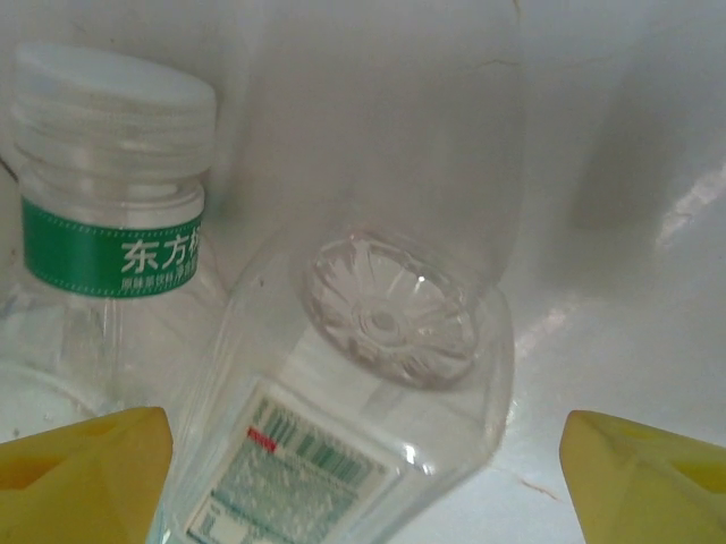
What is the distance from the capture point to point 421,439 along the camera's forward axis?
0.078m

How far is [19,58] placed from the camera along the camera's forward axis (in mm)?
84

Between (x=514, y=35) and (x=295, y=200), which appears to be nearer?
(x=514, y=35)

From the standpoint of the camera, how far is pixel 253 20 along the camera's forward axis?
0.103 metres

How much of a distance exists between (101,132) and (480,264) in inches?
3.59

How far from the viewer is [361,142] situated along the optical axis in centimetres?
11.0

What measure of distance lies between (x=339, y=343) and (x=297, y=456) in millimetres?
22

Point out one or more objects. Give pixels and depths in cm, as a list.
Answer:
- table (635,136): 9.1 cm

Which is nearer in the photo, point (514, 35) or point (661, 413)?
point (514, 35)

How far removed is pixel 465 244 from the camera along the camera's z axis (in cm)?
11.5

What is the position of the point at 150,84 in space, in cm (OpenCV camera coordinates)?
(-4.3, -3.9, 9.1)

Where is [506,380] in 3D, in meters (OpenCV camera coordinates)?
(0.043, 0.032, 0.132)

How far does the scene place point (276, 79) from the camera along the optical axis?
0.109 m

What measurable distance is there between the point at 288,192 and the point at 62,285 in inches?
2.30

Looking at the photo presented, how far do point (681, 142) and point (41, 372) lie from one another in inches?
5.90

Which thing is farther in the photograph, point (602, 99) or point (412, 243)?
point (412, 243)

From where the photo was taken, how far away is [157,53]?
0.377 feet

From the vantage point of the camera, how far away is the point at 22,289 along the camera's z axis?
0.103 m
